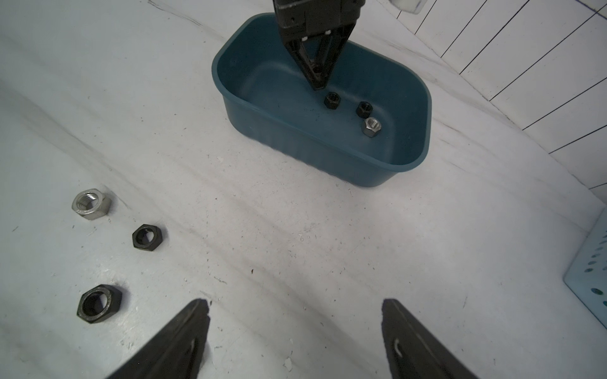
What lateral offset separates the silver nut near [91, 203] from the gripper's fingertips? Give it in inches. 7.8 in left
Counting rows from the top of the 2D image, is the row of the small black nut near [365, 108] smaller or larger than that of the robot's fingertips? Smaller
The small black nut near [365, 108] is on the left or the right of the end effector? Right
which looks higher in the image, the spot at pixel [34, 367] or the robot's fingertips The robot's fingertips
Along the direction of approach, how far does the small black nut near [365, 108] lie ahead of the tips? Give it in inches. 11.0 in
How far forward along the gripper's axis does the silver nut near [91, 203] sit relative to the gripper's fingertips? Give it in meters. 0.114 m
